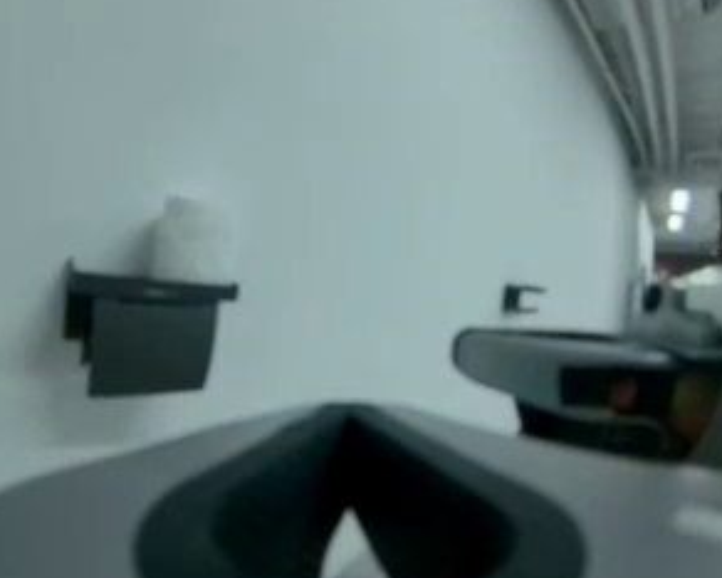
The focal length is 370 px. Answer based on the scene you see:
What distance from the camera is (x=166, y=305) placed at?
0.353 metres

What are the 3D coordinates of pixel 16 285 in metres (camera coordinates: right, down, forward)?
(-0.367, 0.012, 0.313)

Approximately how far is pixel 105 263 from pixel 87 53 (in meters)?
0.246

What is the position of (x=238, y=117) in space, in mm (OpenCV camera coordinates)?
(-169, -233, 458)

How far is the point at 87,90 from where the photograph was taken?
319 mm

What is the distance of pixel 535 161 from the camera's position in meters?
1.244

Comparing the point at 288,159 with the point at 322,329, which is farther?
the point at 322,329

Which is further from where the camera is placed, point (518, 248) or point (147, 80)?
point (518, 248)

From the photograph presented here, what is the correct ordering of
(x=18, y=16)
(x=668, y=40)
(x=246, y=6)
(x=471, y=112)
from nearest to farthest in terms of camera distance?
(x=18, y=16) < (x=246, y=6) < (x=471, y=112) < (x=668, y=40)

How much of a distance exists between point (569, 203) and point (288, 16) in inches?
63.37

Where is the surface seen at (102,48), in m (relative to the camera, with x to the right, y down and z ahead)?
(-0.299, -0.267, 0.315)

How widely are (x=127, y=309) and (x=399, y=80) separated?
2.103 feet

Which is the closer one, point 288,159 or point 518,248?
point 288,159

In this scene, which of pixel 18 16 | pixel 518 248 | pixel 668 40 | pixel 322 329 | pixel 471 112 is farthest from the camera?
pixel 668 40

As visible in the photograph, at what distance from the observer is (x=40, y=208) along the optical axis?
317 millimetres

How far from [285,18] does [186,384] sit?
535 millimetres

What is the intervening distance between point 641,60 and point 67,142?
2686 millimetres

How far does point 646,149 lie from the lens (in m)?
3.068

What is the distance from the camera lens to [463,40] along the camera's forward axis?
0.820 metres

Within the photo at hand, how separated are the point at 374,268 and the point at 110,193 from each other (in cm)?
46.7

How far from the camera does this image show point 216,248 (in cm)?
38.1

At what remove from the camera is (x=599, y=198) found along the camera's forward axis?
214.0cm

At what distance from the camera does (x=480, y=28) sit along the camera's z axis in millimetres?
880
